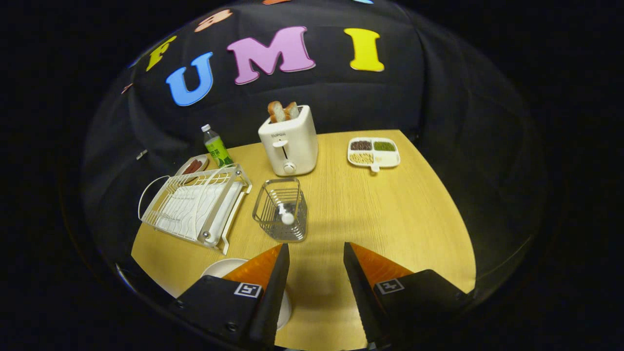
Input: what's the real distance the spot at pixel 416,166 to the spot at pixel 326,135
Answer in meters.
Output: The straight-line distance between the spot at pixel 416,166 and the spot at pixel 326,135 is 0.368 metres.
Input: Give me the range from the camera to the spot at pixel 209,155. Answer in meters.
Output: The spot at pixel 209,155 sits 0.705 metres from the camera.
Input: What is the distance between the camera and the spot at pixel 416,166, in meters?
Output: The spot at pixel 416,166 sits 0.390 metres from the camera.
